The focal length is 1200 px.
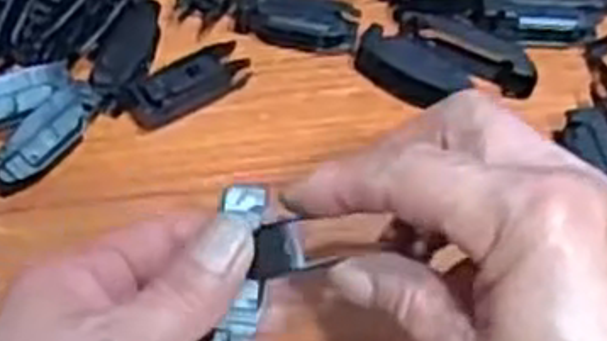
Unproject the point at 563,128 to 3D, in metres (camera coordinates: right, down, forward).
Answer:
(0.099, -0.016, 0.463)

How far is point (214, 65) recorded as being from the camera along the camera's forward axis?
46.2 centimetres

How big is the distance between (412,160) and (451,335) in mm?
48

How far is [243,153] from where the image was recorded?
45.9 cm

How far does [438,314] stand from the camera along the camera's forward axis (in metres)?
0.329

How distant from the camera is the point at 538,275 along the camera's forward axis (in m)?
0.300

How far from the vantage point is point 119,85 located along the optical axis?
0.451 meters

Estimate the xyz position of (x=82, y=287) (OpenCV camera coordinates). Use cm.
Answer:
(-6.4, 3.4, 34.5)

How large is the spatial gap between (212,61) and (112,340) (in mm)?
166

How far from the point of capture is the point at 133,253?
364 millimetres

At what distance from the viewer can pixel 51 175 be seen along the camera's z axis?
1.444 feet

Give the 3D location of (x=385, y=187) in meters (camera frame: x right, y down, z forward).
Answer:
(0.022, 0.005, 0.329)

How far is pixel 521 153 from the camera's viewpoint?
0.337 meters

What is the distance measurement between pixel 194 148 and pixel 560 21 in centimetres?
15.5

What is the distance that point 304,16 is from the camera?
1.556ft
